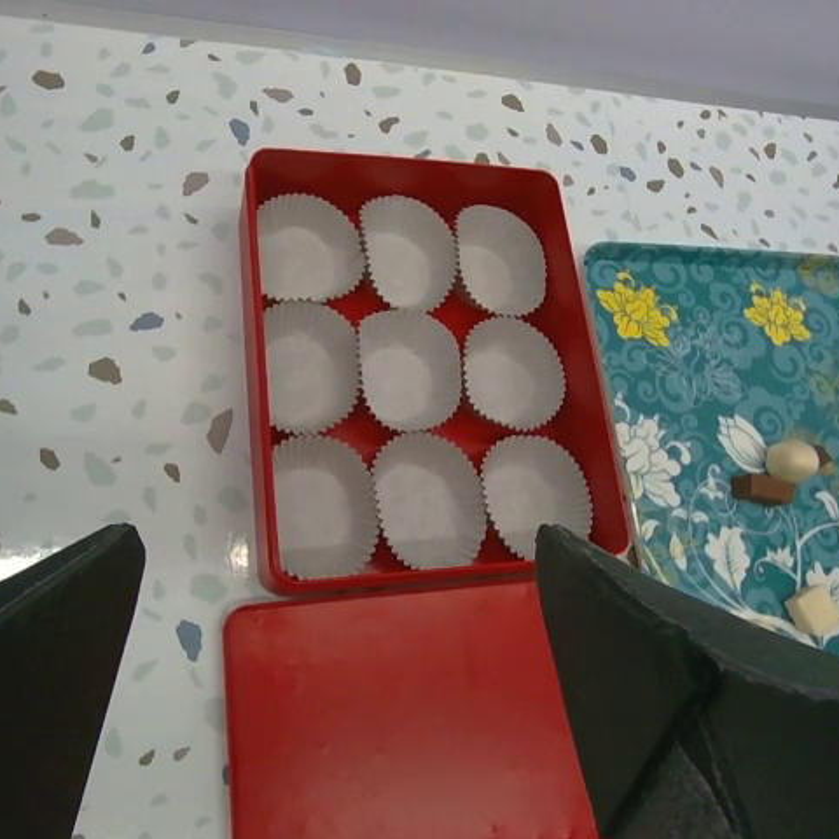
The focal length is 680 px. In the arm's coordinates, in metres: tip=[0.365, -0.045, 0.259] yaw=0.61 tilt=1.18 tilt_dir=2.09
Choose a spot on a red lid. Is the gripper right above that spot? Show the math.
Red lid: at (399, 715)
Going straight down, the gripper lands at: (248, 609)
Error right in the picture ≈ 0.087 m
Error up in the picture ≈ -0.056 m
Picture right, in the arm's axes = (cos(yaw), sin(yaw)) = (cos(0.61), sin(0.61)) = (0.820, 0.573)
Picture up, in the arm's axes = (-sin(yaw), cos(yaw)) = (-0.573, 0.820)
Move = error right · picture right + error up · picture up = 0.087 · (0.820, 0.573) + (-0.056) · (-0.573, 0.820) = (0.103, 0.004) m
Goal = tip + move = (0.365, -0.045) + (0.103, 0.004) = (0.468, -0.041) m
Length of the move = √(0.103² + 0.004²) = 0.103 m
Lined up (within 0.02 m)? 0.103 ≥ 0.02, so no
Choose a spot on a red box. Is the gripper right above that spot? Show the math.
Red box: at (345, 179)
Going straight down, the gripper lands at: (248, 609)
Error right in the picture ≈ 0.042 m
Error up in the picture ≈ 0.259 m
Picture right, in the arm's axes = (cos(yaw), sin(yaw)) = (cos(0.61), sin(0.61)) = (0.820, 0.573)
Picture up, in the arm's axes = (-sin(yaw), cos(yaw)) = (-0.573, 0.820)
Move = error right · picture right + error up · picture up = 0.042 · (0.820, 0.573) + 0.259 · (-0.573, 0.820) = (-0.114, 0.236) m
Goal = tip + move = (0.365, -0.045) + (-0.114, 0.236) = (0.251, 0.191) m
Length of the move = √((-0.114)² + 0.236²) = 0.262 m
Lined up (within 0.02 m)? 0.262 ≥ 0.02, so no
